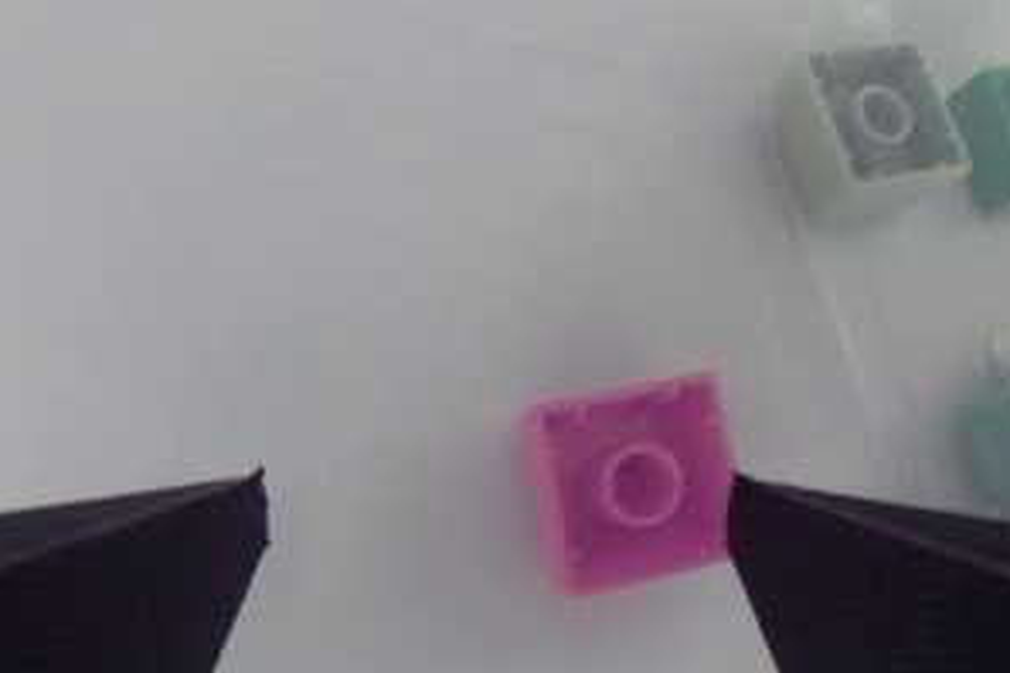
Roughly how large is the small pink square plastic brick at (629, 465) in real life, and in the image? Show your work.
Physical size ≈ 3.1 cm
Edges: (614, 392), (654, 579)
Apparent size = √((654 - 614)² + (579 - 392)²) = 191 px
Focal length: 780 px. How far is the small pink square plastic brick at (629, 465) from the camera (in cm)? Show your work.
Distance = focal length × physical size / apparent size = 780 × 3.1 / 191 = 12.7 cm
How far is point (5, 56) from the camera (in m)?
0.148
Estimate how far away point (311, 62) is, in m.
0.154
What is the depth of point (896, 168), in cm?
13.6
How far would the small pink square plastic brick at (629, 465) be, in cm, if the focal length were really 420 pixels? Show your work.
Distance = focal length × physical size / apparent size = 420 × 3.1 / 191 = 6.8 cm
